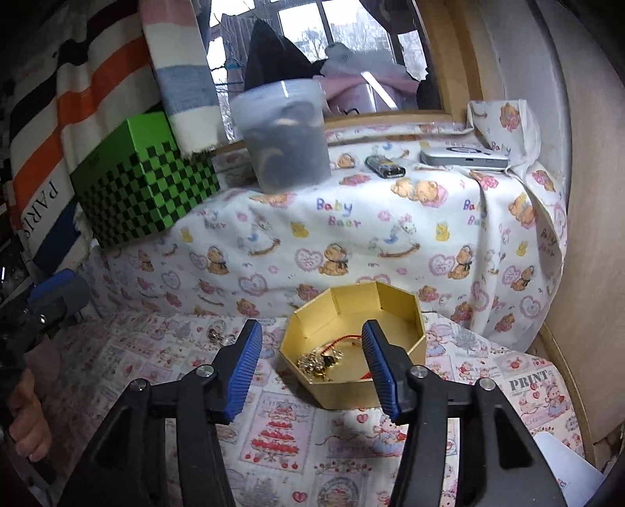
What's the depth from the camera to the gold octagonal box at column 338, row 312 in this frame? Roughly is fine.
26 centimetres, roughly.
